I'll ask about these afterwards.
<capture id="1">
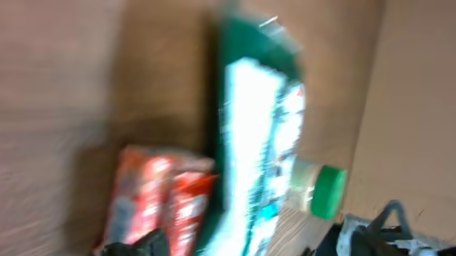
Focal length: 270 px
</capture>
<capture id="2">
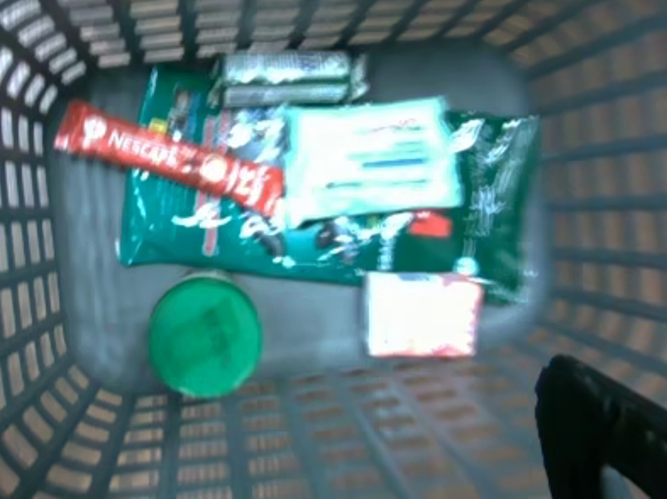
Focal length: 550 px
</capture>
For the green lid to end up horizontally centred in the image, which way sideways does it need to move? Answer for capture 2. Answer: right
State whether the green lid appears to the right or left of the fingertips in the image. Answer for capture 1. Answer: right
